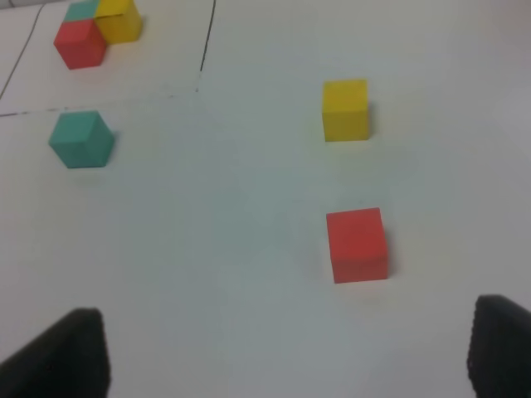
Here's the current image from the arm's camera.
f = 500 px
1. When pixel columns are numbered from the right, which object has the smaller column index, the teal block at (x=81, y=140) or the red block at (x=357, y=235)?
the red block
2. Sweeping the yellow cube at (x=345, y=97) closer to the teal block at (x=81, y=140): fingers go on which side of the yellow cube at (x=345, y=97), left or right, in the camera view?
right
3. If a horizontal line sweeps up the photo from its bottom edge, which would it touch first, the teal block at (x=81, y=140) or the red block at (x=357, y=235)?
the red block
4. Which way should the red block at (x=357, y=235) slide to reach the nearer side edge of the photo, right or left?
right
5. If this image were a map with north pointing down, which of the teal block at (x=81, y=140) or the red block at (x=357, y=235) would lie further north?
the red block
